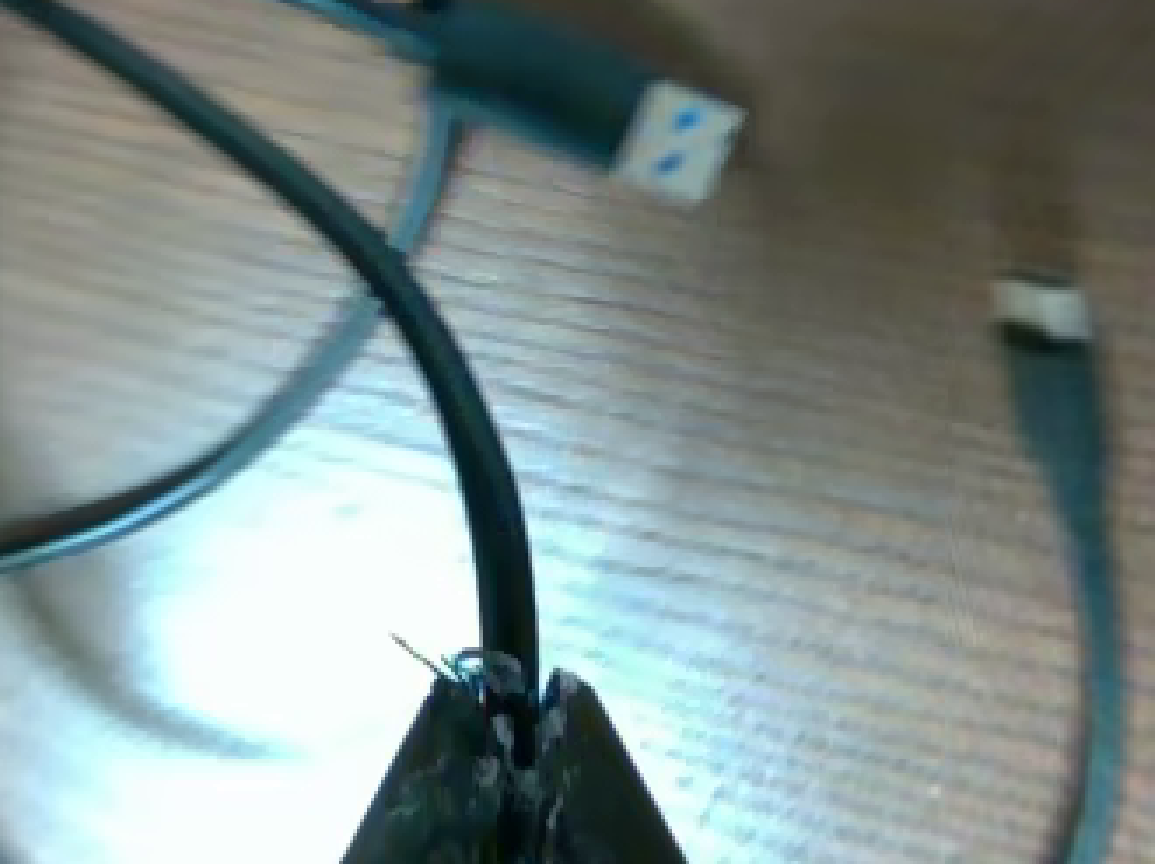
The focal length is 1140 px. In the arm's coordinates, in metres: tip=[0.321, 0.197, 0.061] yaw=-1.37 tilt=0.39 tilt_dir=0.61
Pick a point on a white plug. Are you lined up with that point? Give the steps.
White plug: at (687, 124)
Going straight down, the gripper lands at: (570, 578)
Error right in the picture ≈ 0.016 m
Error up in the picture ≈ 0.065 m
Picture right, in the arm's axes = (cos(yaw), sin(yaw)) = (cos(-1.37), sin(-1.37)) = (0.199, -0.980)
Picture up, in the arm's axes = (-sin(yaw), cos(yaw)) = (0.980, 0.199)
Move = error right × picture right + error up × picture up = 0.016 × (0.199, -0.980) + 0.065 × (0.980, 0.199) = (0.067, -0.003) m
Target = tip + move = (0.321, 0.197) + (0.067, -0.003) = (0.388, 0.194) m
Distance to move = √(0.067² + (-0.003)²) = 0.067 m
Lined up (within 0.02 m)? 0.067 ≥ 0.02, so no
